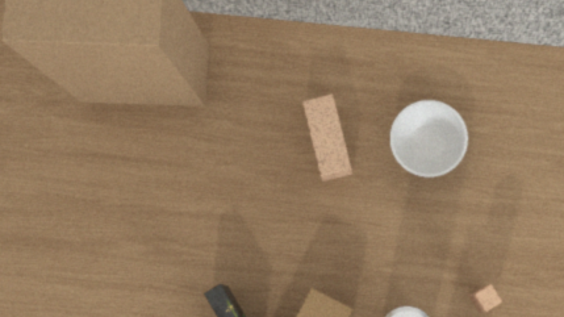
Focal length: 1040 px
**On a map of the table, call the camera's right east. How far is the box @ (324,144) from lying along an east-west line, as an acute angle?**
77°.

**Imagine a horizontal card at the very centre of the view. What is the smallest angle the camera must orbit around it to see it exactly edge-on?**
79°.

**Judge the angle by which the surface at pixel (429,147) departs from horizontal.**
0°.

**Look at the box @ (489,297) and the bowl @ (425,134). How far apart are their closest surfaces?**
5in.

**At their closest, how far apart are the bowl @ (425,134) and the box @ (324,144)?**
2in.

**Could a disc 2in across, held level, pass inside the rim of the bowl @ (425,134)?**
Yes.

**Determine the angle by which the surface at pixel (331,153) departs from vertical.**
90°.

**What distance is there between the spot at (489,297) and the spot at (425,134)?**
8in.

